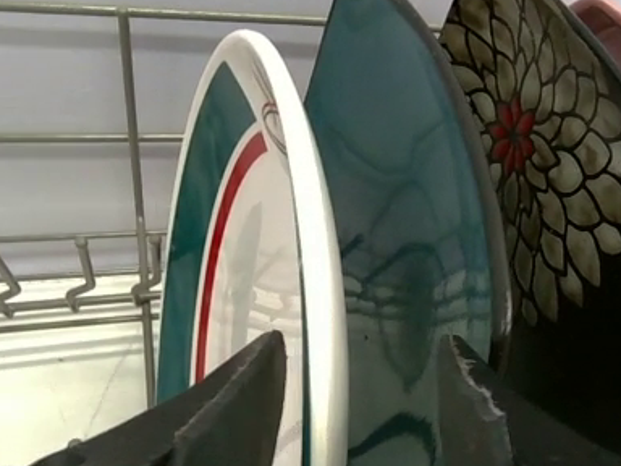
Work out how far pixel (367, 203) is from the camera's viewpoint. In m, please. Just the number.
0.208
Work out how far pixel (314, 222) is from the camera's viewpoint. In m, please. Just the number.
0.115
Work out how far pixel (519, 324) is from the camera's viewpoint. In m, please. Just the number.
0.226
